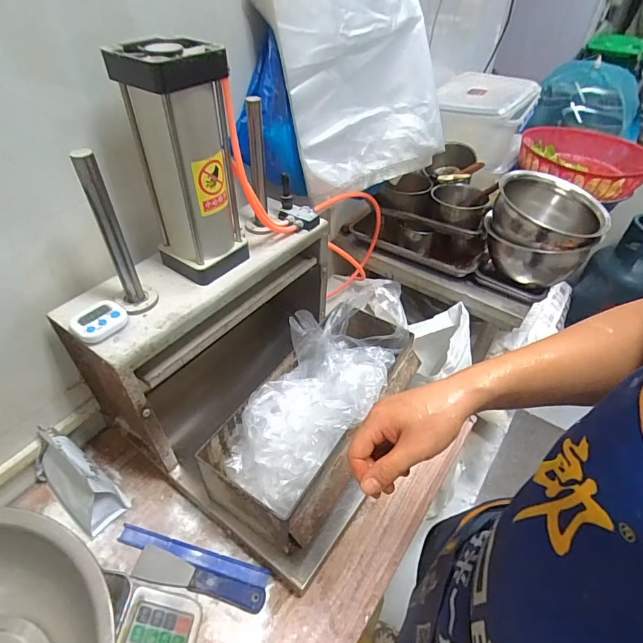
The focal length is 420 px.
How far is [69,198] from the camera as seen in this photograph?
62.0 centimetres

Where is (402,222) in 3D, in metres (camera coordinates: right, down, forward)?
(0.233, -0.286, 1.211)

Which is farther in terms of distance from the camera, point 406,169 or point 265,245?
point 406,169

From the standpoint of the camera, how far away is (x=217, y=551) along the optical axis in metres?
0.697

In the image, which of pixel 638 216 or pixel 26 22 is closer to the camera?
pixel 26 22

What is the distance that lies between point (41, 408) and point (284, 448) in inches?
17.34

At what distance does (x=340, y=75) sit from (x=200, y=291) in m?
0.531

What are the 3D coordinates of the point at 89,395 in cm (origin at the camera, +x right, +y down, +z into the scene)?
(-44.1, 14.0, 79.5)

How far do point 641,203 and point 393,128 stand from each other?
55.93 inches

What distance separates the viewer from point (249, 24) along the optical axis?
809 mm

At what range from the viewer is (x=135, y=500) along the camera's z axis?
0.760 metres

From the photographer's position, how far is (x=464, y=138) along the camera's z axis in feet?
4.138

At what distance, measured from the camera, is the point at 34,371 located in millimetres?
693

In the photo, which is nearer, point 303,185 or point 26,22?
point 26,22

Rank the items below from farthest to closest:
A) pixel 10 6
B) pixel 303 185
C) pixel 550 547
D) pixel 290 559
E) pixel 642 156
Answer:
1. pixel 642 156
2. pixel 303 185
3. pixel 290 559
4. pixel 10 6
5. pixel 550 547

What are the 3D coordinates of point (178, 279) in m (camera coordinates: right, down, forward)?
(-0.237, -0.069, 0.690)

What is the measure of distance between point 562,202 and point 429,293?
0.404 metres

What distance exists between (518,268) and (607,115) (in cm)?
136.5

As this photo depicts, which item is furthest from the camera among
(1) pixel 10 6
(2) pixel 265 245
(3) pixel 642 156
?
(3) pixel 642 156

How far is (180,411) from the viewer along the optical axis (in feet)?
3.042

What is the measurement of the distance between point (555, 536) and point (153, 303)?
1.898 ft

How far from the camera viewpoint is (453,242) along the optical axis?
125.9 centimetres

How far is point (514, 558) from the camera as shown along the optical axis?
0.294 metres
